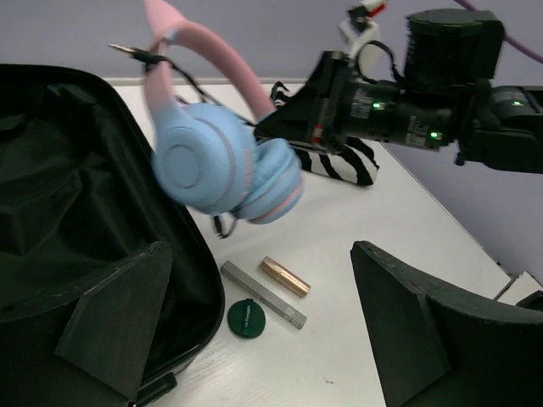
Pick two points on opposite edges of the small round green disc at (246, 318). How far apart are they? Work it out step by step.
Physical size: about 4.9 cm
Endpoints: (246, 299), (246, 337)
Apparent size = 337 - 299 = 38 px
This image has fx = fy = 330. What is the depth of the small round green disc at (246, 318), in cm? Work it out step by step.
Depth = focal length * physical size / apparent size = 330 * 4.9 / 38 = 42.6 cm
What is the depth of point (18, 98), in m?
0.437
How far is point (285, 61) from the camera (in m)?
0.884
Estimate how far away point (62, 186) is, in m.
0.431
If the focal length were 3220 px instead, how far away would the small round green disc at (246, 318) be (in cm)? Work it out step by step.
Depth = focal length * physical size / apparent size = 3220 * 4.9 / 38 = 415.2 cm
